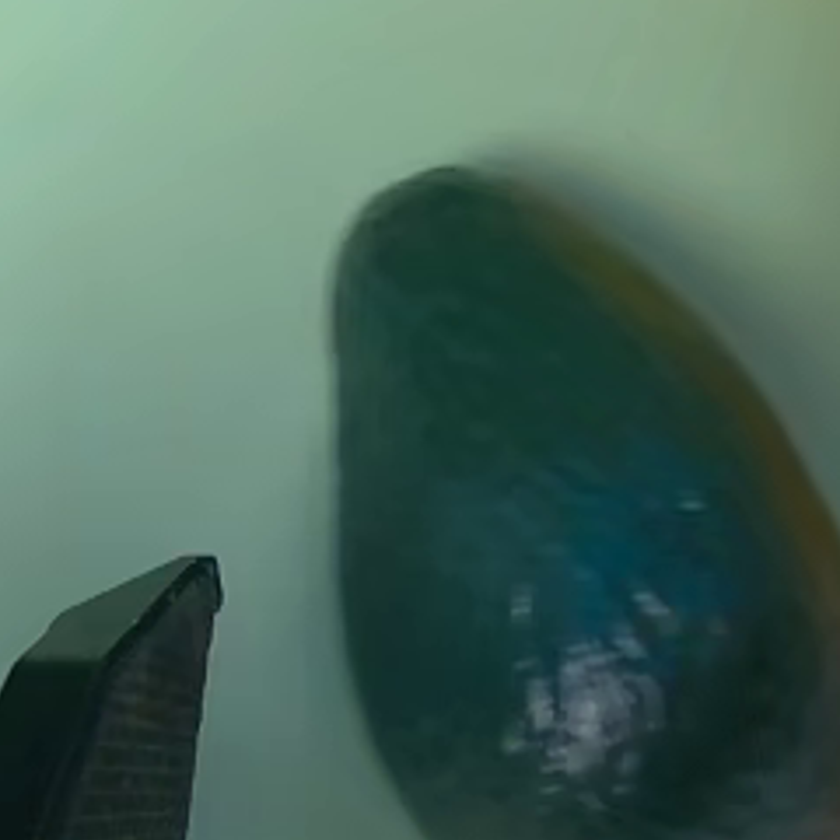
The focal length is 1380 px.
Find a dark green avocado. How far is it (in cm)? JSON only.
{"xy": [603, 600], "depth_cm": 13.2}
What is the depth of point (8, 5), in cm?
16.6
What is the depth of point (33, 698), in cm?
9.8
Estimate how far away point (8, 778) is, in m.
0.091
